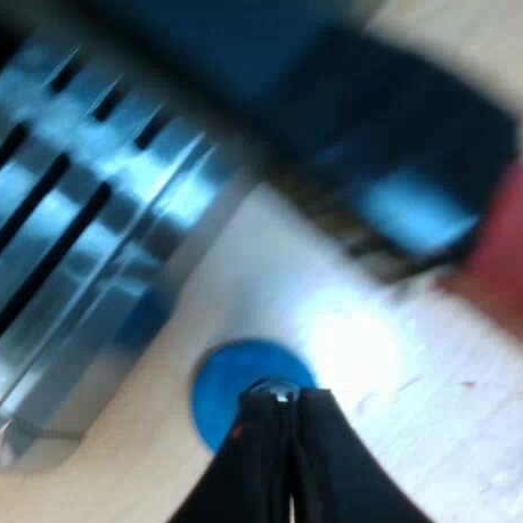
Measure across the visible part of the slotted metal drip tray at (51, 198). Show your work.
True size: about 12.7 cm
Edges: (63, 43), (63, 434)
Size in the image = 434 - 43 = 391 px
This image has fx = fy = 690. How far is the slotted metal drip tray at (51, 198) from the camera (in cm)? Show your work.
Depth = focal length * true size / size in the image = 690 * 12.7 / 391 = 22.4 cm
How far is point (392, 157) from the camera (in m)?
0.080
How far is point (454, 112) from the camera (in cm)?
8.2
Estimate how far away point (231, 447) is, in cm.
9.5
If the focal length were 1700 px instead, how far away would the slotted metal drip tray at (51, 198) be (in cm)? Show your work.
Depth = focal length * true size / size in the image = 1700 * 12.7 / 391 = 55.2 cm
